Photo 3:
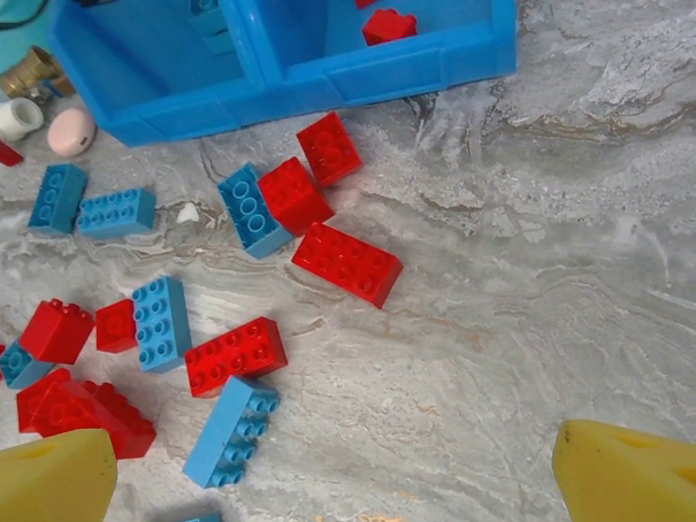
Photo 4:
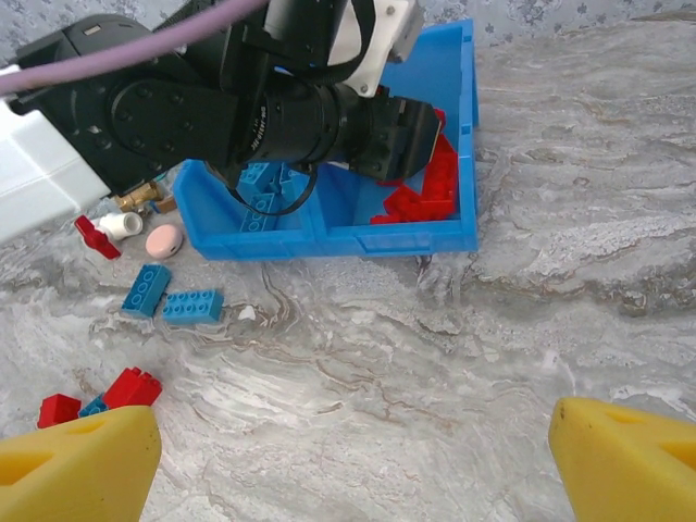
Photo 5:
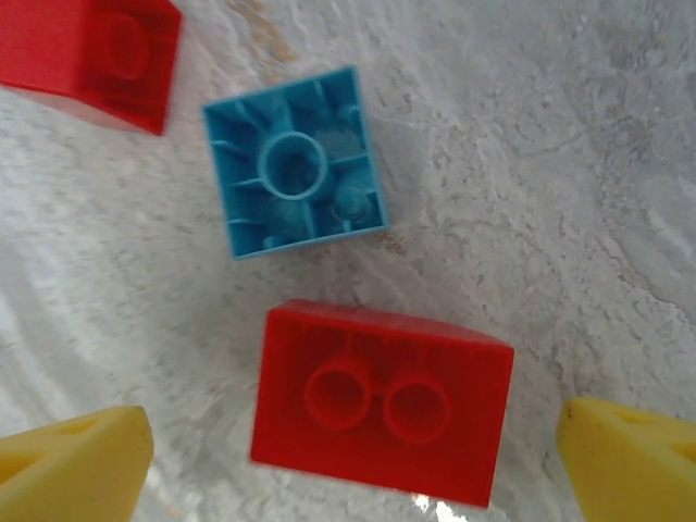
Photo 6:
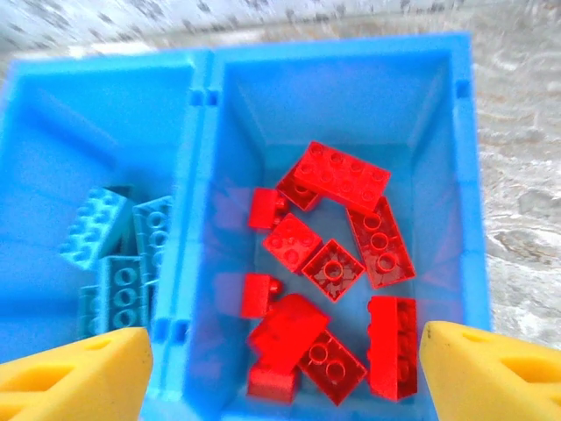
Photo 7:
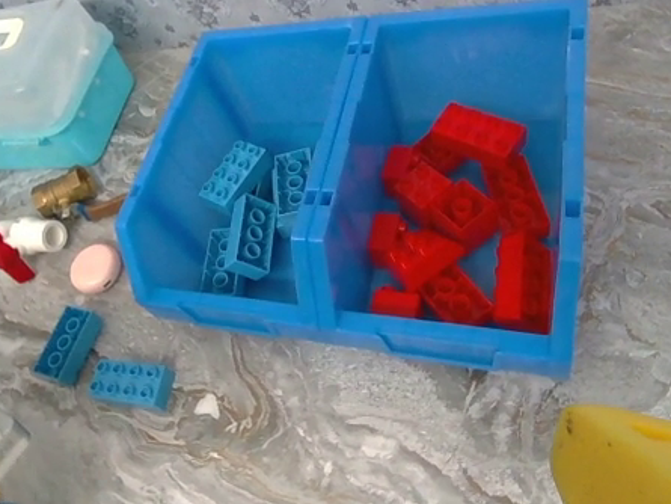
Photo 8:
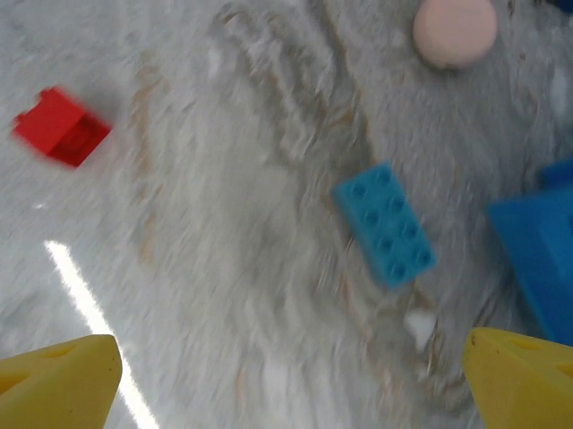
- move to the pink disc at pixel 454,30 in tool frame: 9.7 cm right, then 8.3 cm up, then 16.0 cm forward
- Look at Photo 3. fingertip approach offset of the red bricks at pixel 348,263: 18.4 cm
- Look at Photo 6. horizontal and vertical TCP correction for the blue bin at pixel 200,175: 4.7 cm left, then 0.7 cm up
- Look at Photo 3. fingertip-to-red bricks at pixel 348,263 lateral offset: 1.1 cm right
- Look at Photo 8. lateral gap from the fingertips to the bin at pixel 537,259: 12.5 cm right
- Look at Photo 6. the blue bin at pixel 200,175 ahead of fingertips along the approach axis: 11.4 cm
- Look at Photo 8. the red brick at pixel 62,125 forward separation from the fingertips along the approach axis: 9.8 cm
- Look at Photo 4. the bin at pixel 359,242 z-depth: 41.1 cm
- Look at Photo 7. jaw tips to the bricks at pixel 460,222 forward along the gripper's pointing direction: 30.8 cm
